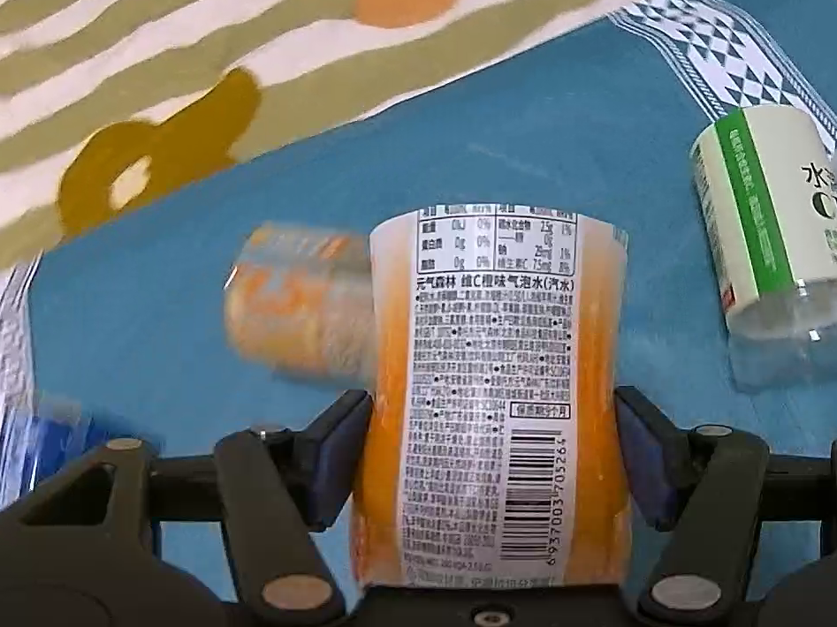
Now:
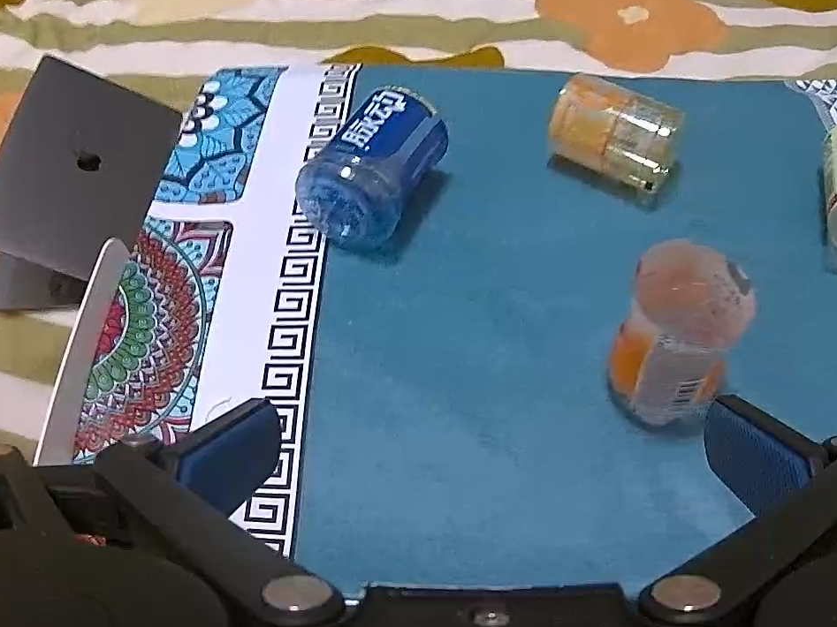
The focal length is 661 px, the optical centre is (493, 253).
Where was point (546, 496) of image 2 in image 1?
out of view
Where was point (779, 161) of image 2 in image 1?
[628, 198]
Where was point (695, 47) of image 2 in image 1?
out of view
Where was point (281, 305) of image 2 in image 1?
out of view
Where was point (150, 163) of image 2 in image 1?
out of view
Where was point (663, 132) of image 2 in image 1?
hidden
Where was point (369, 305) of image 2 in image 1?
out of view
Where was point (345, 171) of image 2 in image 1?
hidden
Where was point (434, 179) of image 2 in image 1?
hidden
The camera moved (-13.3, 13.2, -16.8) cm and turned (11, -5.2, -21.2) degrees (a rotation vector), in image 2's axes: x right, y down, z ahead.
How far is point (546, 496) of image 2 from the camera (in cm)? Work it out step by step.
Match in image 1: out of view, so can't triangulate
Depth ≈ 30.6 cm
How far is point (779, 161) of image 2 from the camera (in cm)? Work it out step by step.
Match in image 1: (628, 198)
Lens distortion: too large to triangulate
Depth ≈ 46.5 cm
